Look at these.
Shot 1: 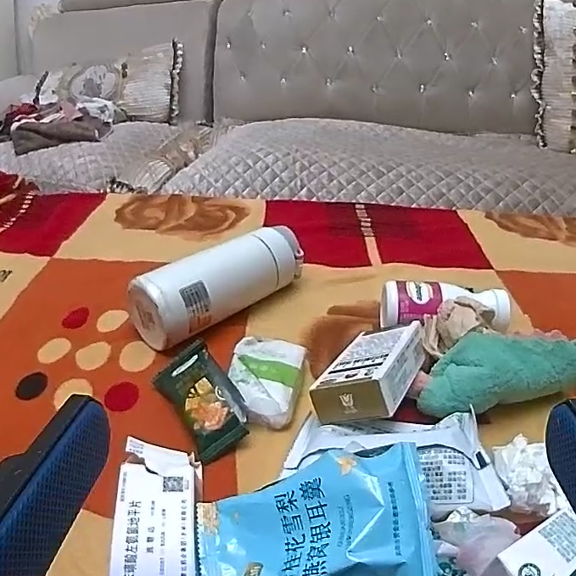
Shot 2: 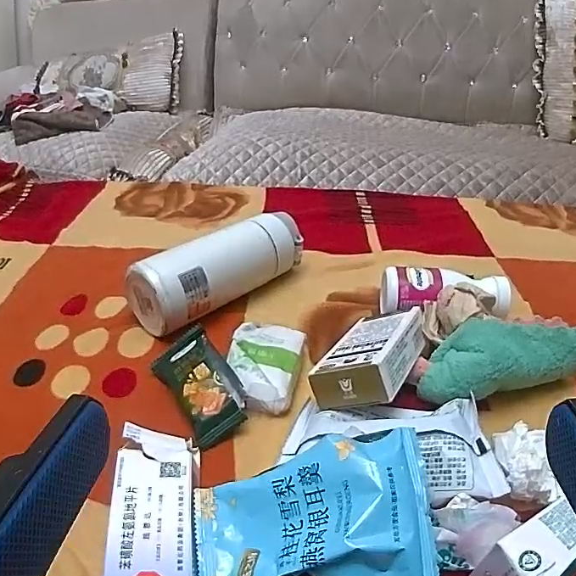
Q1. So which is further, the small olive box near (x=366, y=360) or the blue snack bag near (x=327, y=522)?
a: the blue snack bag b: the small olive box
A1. b: the small olive box

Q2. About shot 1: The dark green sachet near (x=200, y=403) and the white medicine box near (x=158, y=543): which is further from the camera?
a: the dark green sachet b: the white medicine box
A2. a: the dark green sachet

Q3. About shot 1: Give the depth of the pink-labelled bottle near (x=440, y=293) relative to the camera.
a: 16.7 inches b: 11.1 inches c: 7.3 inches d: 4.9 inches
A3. a: 16.7 inches

